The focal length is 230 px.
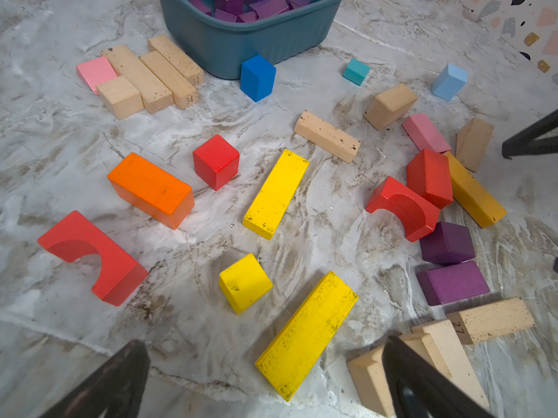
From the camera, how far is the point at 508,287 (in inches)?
9.66

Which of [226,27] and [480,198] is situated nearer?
[226,27]

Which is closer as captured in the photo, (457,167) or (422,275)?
(422,275)

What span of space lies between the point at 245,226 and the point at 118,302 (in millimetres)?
106

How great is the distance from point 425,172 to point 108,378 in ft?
0.940

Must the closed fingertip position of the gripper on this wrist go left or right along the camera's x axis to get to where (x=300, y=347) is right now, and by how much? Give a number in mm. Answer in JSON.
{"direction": "right", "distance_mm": 20}

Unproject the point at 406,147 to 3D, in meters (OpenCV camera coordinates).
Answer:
(0.159, -0.072, 0.308)

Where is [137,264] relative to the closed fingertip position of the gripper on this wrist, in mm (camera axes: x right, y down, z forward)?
(-88, -19, 54)

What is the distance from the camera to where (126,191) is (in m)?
0.171

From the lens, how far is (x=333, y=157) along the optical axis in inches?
10.60

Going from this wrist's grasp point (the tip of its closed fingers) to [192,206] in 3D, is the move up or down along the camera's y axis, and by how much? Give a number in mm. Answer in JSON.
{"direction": "up", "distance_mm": 55}

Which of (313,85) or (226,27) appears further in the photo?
(313,85)

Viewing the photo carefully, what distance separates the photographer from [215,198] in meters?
0.213

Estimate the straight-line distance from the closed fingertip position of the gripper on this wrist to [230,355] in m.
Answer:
0.085

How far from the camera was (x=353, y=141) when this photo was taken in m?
0.268

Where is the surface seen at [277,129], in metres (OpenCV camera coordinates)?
(-0.003, -0.084, 0.269)

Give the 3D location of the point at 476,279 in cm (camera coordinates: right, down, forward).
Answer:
(17.9, 6.1, 22.4)

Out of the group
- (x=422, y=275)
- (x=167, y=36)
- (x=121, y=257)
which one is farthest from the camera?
(x=167, y=36)

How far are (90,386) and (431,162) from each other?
1.004 feet

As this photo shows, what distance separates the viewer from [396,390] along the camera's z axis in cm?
8.6

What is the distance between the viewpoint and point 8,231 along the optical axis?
160 mm

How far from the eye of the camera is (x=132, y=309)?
158mm

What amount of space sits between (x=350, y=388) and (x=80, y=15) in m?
0.465

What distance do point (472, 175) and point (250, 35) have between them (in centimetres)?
30.8

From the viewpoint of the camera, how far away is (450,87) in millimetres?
365

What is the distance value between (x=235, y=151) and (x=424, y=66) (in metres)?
0.385

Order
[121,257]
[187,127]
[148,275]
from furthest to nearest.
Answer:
1. [187,127]
2. [148,275]
3. [121,257]
